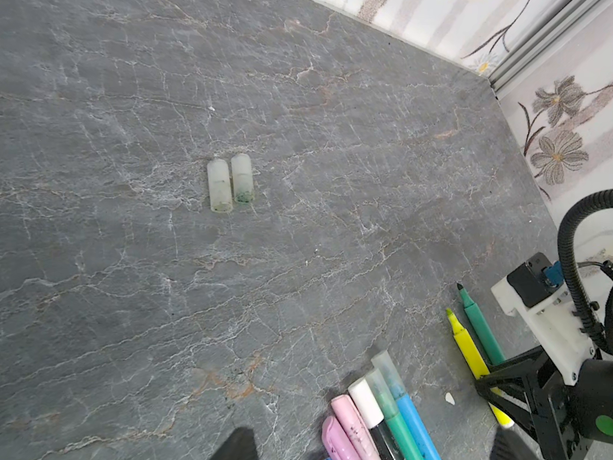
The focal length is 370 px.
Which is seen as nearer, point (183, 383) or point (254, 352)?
point (183, 383)

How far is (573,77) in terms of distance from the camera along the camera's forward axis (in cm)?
64.0

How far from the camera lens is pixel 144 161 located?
0.941ft

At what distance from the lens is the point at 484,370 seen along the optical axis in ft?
1.11

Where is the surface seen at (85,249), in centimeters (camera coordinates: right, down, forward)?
(-12.6, 1.1, 24.6)

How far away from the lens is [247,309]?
0.897ft

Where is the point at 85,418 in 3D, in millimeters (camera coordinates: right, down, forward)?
(-109, 91, 212)

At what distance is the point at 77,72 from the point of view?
293 millimetres

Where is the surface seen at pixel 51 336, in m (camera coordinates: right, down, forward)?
(-0.130, 0.053, 0.222)

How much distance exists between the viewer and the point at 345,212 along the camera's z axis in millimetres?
359

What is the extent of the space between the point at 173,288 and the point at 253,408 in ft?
0.29

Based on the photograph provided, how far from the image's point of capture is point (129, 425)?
8.58 inches

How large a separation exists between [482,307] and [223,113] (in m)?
0.34

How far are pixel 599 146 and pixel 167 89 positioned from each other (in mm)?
721

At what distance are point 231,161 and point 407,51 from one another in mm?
403

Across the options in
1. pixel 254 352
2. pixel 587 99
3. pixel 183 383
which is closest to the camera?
pixel 183 383

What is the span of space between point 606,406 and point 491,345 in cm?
13.3

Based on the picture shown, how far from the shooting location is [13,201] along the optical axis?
0.24 metres

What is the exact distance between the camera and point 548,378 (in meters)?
0.26

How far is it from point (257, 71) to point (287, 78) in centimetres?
3.3

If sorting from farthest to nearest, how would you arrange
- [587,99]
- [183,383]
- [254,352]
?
[587,99] > [254,352] > [183,383]

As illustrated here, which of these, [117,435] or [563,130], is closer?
[117,435]

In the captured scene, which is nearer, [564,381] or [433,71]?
[564,381]
